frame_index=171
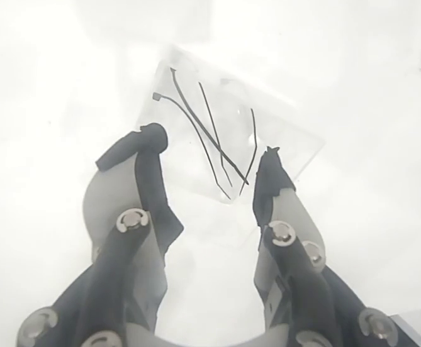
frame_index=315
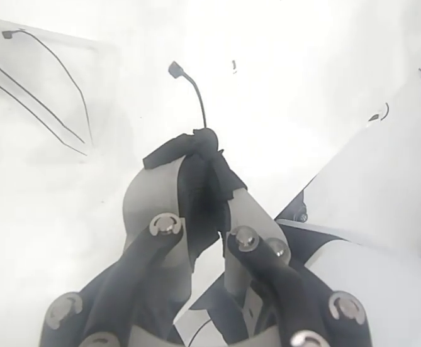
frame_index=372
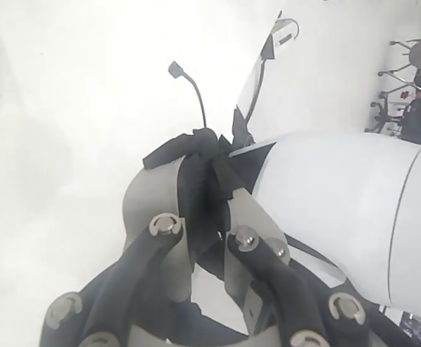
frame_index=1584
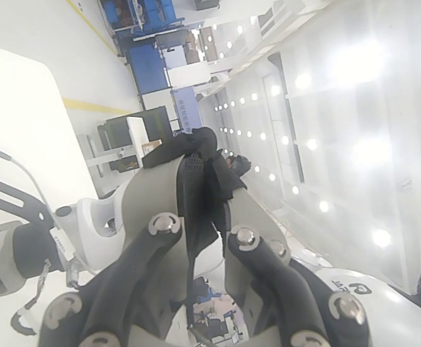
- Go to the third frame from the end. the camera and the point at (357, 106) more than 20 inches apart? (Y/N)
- N
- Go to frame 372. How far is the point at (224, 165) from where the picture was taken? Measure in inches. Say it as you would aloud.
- five inches
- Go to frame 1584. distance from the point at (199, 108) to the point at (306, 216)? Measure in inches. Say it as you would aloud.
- one hundred forty inches
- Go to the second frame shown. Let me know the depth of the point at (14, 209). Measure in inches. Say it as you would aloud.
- eight inches
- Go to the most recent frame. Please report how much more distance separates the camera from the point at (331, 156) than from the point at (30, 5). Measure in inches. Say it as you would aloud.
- one hundred eleven inches
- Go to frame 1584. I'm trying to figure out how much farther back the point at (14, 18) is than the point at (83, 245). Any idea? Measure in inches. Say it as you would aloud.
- seventy-two inches
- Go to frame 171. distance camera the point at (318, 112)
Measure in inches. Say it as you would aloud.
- seven inches
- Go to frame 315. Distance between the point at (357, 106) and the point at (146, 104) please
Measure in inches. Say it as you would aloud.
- twelve inches
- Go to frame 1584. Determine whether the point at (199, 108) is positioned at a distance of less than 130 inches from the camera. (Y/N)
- N
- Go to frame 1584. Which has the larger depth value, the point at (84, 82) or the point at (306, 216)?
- the point at (306, 216)
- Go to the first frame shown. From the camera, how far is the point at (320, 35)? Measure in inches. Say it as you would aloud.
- six inches
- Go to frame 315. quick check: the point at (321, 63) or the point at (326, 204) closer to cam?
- the point at (321, 63)
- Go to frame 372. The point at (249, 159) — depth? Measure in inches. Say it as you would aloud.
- twenty inches
